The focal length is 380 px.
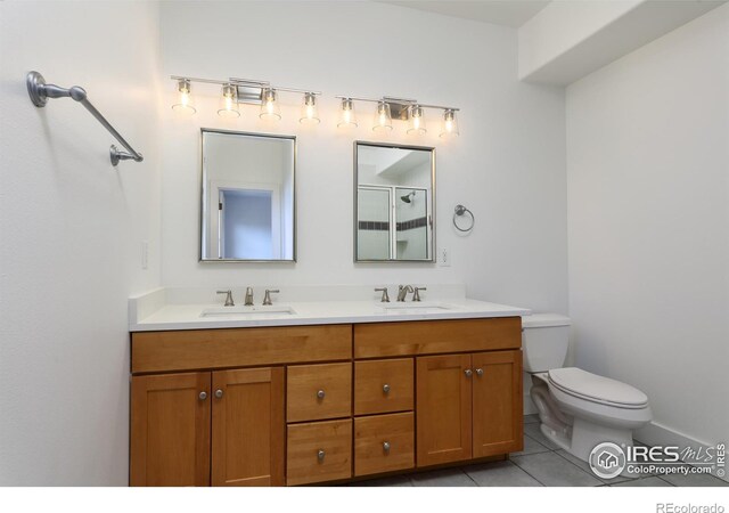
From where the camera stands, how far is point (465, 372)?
1.81 meters

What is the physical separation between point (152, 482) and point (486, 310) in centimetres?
159

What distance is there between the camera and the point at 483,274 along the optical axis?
247 centimetres

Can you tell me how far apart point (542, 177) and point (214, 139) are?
6.99 feet

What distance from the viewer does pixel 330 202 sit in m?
2.22

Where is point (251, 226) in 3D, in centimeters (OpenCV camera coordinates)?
(-62, -17, 208)

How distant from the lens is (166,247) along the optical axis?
1984 millimetres

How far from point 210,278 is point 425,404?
128cm

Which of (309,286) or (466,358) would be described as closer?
(466,358)

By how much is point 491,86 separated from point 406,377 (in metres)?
1.98

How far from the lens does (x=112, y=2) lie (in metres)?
1.22

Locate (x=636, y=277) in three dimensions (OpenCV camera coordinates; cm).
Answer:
(159, 12, 221)

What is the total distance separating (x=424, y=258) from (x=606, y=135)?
1392 millimetres

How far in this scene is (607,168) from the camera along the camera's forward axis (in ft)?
7.83

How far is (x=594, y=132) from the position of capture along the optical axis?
97.7 inches

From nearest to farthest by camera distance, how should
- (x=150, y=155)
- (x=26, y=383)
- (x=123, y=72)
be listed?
(x=26, y=383) < (x=123, y=72) < (x=150, y=155)

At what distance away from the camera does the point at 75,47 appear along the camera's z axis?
97 cm

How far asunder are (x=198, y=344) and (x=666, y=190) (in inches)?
96.9

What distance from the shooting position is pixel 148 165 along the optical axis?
5.70ft

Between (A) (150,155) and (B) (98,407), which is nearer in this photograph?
(B) (98,407)

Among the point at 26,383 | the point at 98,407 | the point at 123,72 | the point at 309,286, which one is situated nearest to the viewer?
the point at 26,383

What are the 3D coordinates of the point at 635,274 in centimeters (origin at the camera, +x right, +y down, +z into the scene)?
(158, 10, 221)

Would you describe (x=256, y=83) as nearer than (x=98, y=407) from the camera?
No
